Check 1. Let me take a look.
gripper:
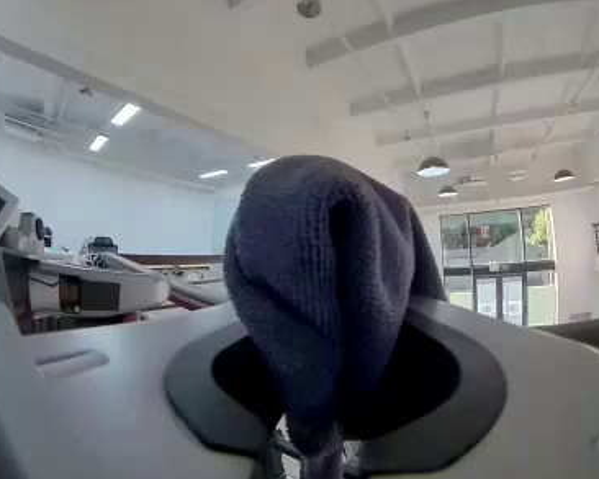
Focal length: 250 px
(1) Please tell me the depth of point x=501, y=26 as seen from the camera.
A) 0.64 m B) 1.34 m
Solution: B)
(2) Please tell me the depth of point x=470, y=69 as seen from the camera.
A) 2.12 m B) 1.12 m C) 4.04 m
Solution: A)
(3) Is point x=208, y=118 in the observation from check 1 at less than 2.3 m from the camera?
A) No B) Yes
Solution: B)
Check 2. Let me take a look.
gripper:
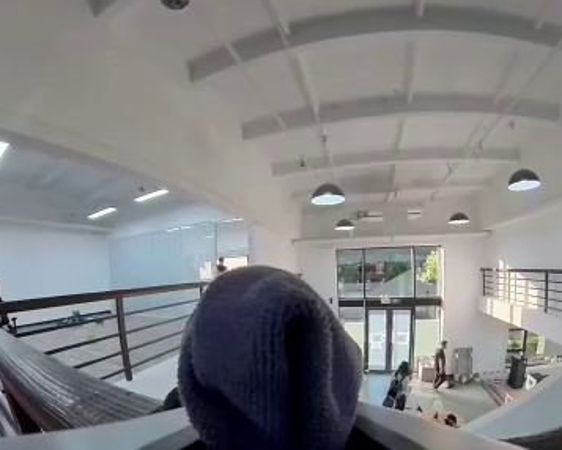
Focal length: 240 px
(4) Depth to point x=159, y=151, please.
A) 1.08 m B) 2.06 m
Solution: B)
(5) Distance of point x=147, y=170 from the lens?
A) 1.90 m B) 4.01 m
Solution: A)
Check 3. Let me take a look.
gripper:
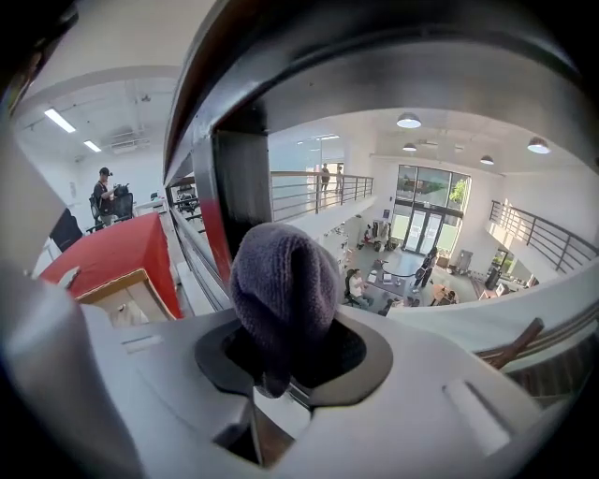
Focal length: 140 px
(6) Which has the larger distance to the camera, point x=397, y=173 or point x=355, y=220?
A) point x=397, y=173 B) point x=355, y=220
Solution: B)
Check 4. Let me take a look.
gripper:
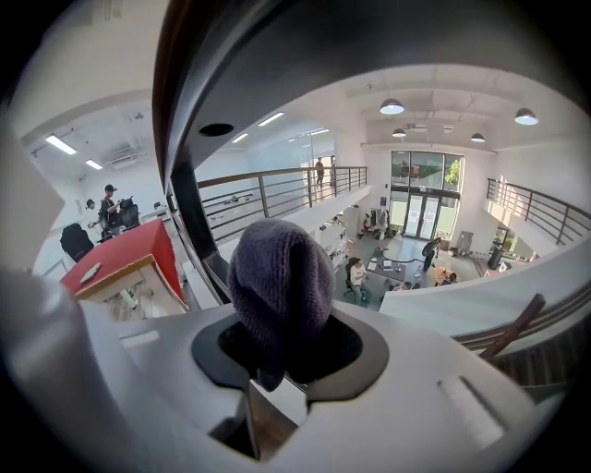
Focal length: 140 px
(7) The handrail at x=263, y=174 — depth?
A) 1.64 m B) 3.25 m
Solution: A)
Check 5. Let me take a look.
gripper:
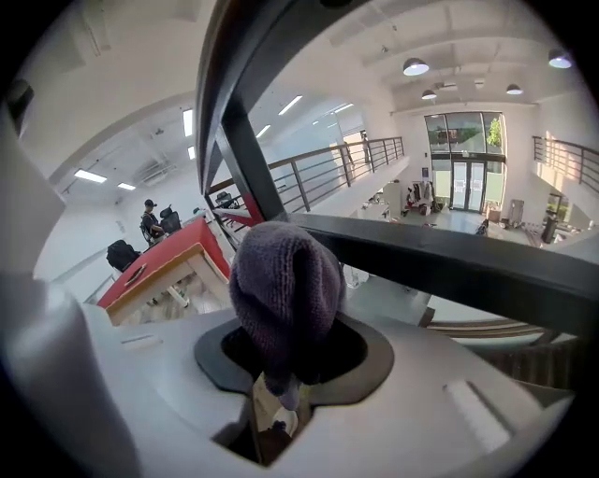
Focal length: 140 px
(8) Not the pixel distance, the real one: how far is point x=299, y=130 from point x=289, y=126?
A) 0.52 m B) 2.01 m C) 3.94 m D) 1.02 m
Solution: A)
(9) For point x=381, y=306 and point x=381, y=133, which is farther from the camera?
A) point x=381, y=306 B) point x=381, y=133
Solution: B)
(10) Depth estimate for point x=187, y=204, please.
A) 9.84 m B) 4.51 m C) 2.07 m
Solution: B)
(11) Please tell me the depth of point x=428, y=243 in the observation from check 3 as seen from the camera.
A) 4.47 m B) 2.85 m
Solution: A)
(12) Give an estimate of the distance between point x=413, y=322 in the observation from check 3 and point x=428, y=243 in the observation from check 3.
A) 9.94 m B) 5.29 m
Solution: B)
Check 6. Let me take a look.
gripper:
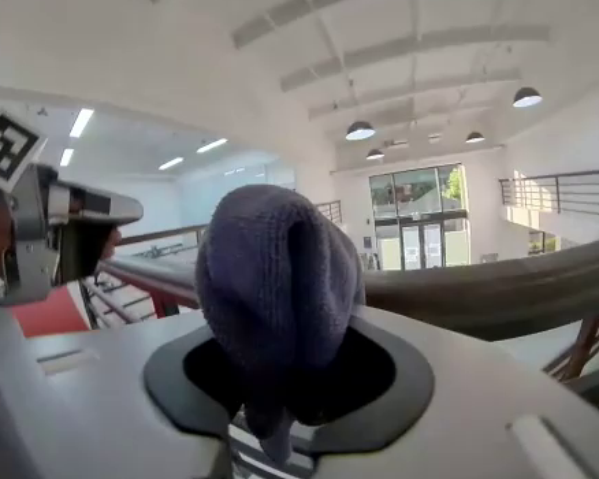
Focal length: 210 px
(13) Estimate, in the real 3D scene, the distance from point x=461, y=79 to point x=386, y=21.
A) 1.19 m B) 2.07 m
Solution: B)
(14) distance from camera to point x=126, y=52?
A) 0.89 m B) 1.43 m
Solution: A)
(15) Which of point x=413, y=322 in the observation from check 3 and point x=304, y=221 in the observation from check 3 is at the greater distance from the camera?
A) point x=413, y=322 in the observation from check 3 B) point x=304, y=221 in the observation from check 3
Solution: B)
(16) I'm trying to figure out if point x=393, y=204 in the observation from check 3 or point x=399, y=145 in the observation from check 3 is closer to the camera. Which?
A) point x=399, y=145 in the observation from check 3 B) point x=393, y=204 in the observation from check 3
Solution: A)
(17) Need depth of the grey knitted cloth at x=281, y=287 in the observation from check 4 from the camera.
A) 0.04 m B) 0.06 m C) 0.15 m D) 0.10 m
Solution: D)
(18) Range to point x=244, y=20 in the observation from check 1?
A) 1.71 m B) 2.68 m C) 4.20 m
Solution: A)
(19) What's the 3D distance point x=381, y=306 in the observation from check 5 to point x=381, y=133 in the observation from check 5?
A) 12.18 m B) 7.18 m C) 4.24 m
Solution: C)
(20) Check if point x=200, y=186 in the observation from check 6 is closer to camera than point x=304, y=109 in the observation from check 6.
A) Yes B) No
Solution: B)
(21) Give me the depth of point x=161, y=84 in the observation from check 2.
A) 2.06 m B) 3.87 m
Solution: A)
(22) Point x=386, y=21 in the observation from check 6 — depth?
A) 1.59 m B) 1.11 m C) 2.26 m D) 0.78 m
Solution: A)
